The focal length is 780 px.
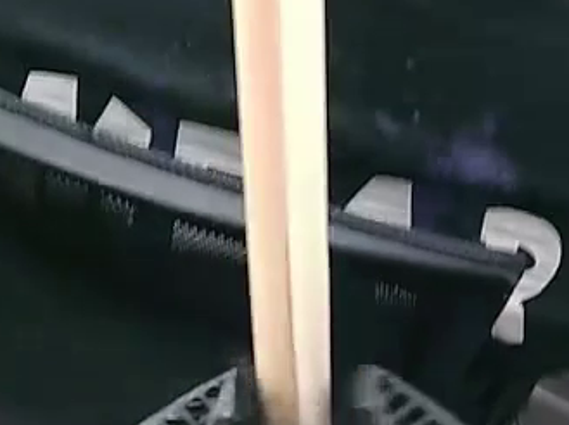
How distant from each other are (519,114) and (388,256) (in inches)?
4.15

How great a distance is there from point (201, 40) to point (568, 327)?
24.9cm

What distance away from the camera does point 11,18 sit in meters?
0.42

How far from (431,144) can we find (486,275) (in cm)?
7.8

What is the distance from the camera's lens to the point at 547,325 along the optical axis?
42.6 cm

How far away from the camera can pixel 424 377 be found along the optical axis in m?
0.43

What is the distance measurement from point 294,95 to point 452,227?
30.2cm

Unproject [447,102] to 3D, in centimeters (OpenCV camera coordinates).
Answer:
(8.0, -5.4, 38.6)

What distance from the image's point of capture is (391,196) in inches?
15.84

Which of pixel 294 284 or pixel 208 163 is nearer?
pixel 294 284

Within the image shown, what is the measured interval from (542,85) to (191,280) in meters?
0.21

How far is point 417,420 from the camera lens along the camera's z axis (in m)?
0.11

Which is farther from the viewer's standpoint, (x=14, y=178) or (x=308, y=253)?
(x=14, y=178)

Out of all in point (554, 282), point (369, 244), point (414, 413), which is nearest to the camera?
point (414, 413)

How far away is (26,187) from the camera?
0.45 metres

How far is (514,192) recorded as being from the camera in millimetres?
395

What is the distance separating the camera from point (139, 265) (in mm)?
441

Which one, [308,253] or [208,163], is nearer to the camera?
[308,253]

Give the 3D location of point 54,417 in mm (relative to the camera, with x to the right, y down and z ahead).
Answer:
(-107, 95, 364)

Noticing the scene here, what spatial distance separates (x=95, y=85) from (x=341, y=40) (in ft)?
0.42

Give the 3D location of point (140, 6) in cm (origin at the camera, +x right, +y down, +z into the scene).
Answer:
(-7.1, -10.2, 40.0)

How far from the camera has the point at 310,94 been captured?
119 mm

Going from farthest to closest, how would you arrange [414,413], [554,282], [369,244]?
[554,282] → [369,244] → [414,413]
